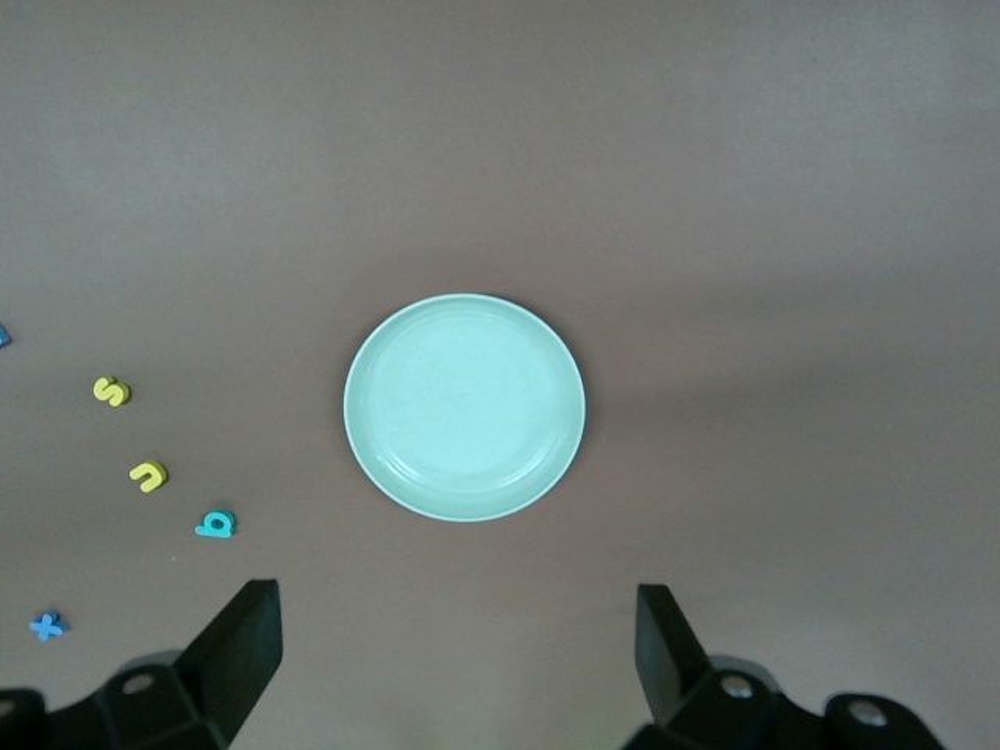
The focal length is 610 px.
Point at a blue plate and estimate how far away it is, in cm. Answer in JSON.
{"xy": [466, 407], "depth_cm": 52.0}
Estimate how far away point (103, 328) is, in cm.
49.8
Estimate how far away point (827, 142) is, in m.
0.47
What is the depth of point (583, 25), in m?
0.44
